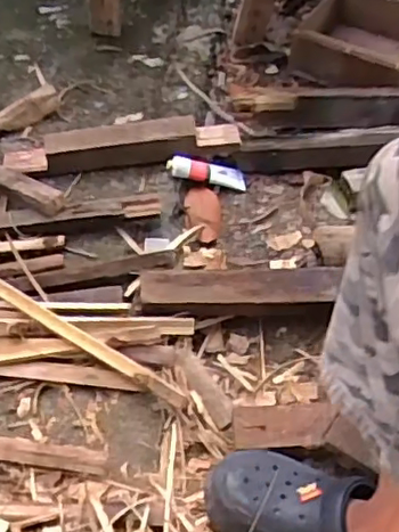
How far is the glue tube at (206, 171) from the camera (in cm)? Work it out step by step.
Opposite edges: (165, 164), (245, 181)
True span ~ 13.8 cm
Apparent span = sqrt((245 - 165)**2 + (181 - 164)**2) = 82 px
Focal length ~ 680 px
Depth = focal length * true span / apparent span = 680 * 13.8 / 82 = 114.4 cm
